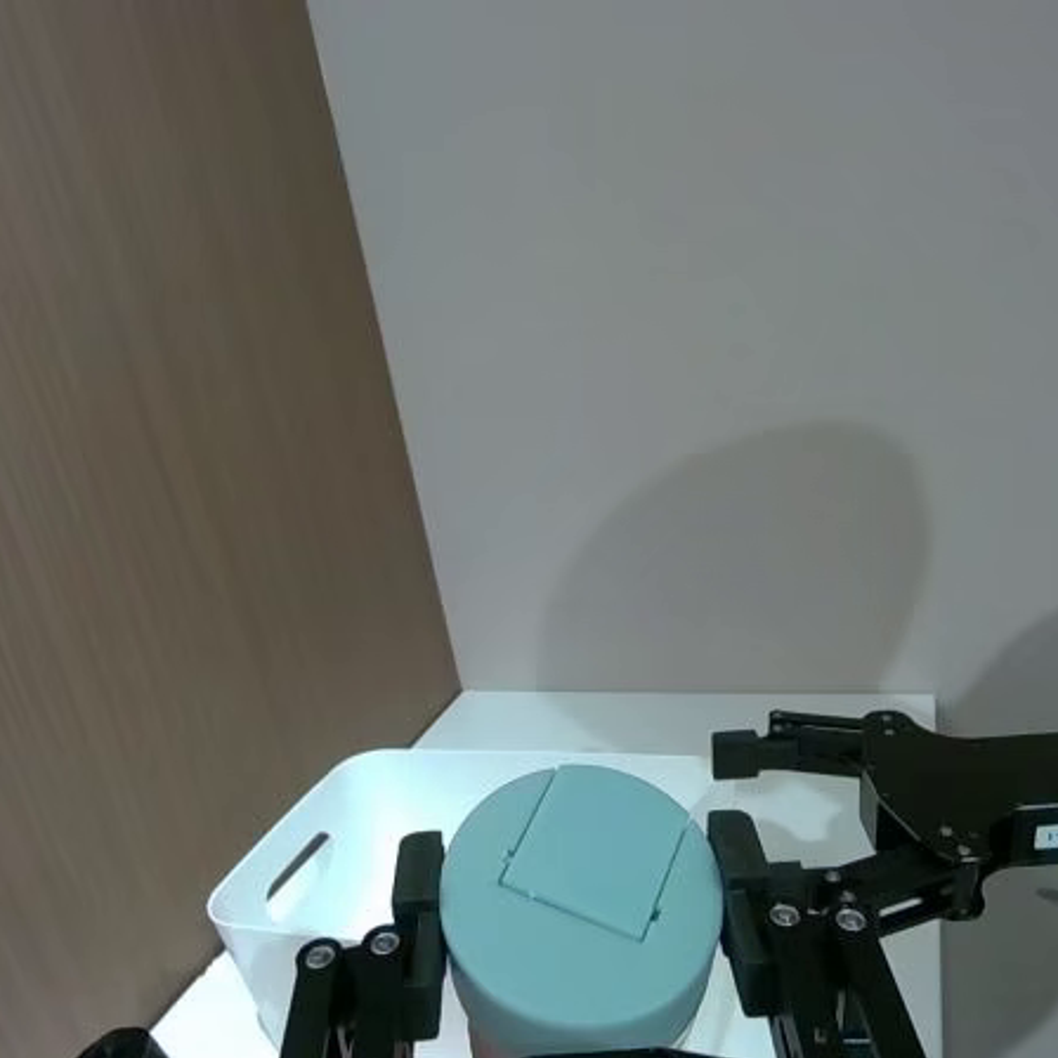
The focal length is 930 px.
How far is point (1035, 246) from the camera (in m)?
0.688
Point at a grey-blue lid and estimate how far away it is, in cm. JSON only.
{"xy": [572, 908], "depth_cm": 16.4}
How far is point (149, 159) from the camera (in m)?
0.650
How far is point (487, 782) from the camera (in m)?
0.673
